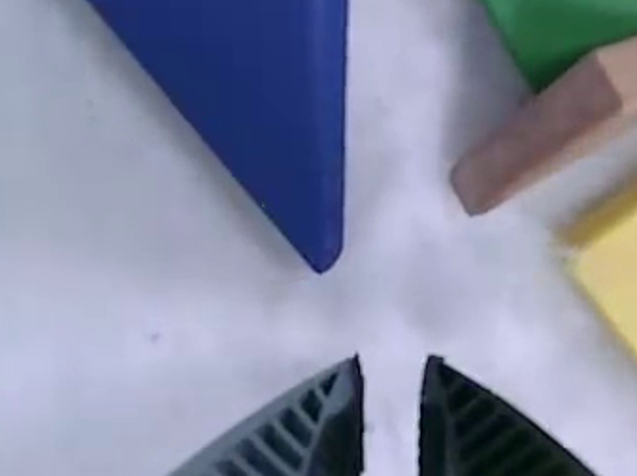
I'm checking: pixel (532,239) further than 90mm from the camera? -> yes
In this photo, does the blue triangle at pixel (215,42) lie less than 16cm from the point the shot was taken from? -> yes
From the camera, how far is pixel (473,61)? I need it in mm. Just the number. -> 118
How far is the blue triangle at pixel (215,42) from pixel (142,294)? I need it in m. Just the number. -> 0.044
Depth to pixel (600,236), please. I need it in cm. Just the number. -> 11.7
